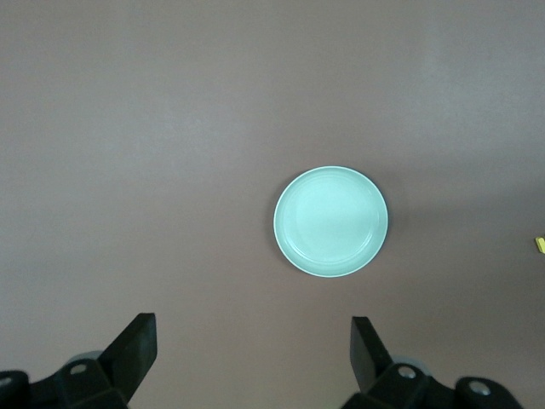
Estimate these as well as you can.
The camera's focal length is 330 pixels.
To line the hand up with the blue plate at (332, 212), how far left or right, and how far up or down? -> 11cm right and 2cm up.
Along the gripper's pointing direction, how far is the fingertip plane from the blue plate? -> About 43cm.
